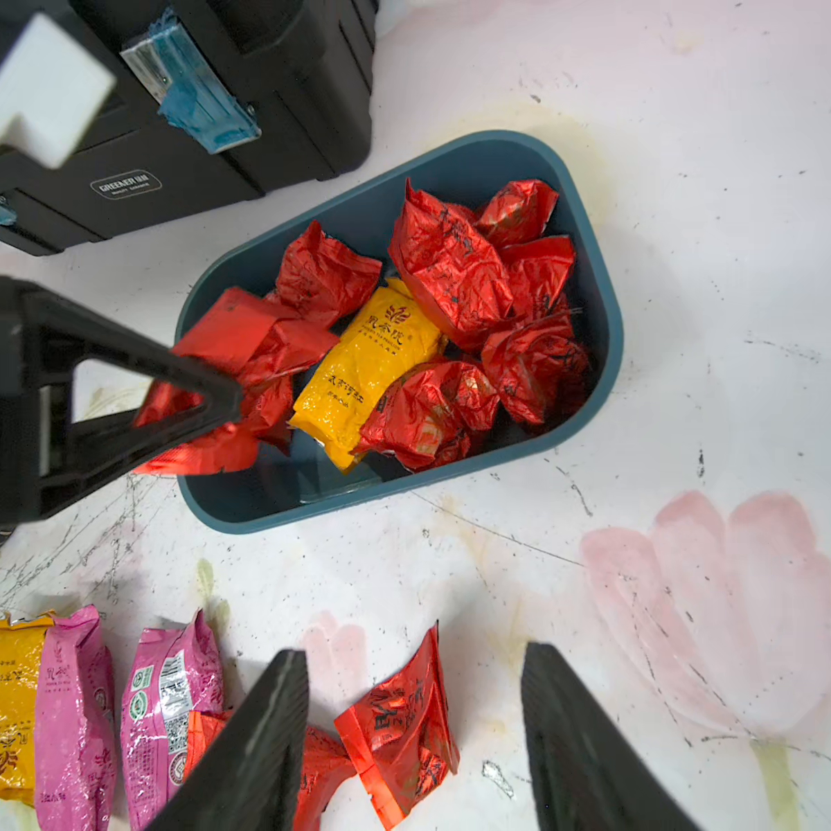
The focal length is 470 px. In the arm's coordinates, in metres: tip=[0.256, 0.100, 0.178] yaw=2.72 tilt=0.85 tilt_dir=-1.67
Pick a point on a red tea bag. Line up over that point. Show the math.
Red tea bag: pixel (395, 725)
Where the gripper would land: (520, 617)
Offset right in the picture ≈ -0.062 m
Offset up in the picture ≈ -0.049 m
Picture right, in the arm's axes = (cos(yaw), sin(yaw)) = (cos(2.72), sin(2.72)) = (-0.912, 0.409)
Picture up, in the arm's axes = (-sin(yaw), cos(yaw)) = (-0.409, -0.912)
Move = offset right × picture right + offset up × picture up = -0.062 × (-0.912, 0.409) + (-0.049) × (-0.409, -0.912) = (0.077, 0.019) m
New position = tip + move = (0.256, 0.100) + (0.077, 0.019) = (0.333, 0.119) m
Length of the move = √(0.077² + 0.019²) = 0.079 m
Already lined up (within 0.02 m)? 0.079 ≥ 0.02, so no
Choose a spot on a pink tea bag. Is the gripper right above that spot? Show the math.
Pink tea bag: pixel (72, 734)
Where the gripper would land: (520, 617)
Offset right in the picture ≈ -0.267 m
Offset up in the picture ≈ -0.068 m
Picture right, in the arm's axes = (cos(yaw), sin(yaw)) = (cos(2.72), sin(2.72)) = (-0.912, 0.409)
Picture up, in the arm's axes = (-sin(yaw), cos(yaw)) = (-0.409, -0.912)
Move = offset right × picture right + offset up × picture up = -0.267 × (-0.912, 0.409) + (-0.068) × (-0.409, -0.912) = (0.271, -0.047) m
New position = tip + move = (0.256, 0.100) + (0.271, -0.047) = (0.527, 0.053) m
Length of the move = √(0.271² + (-0.047)²) = 0.275 m
Lined up (within 0.02 m)? 0.275 ≥ 0.02, so no
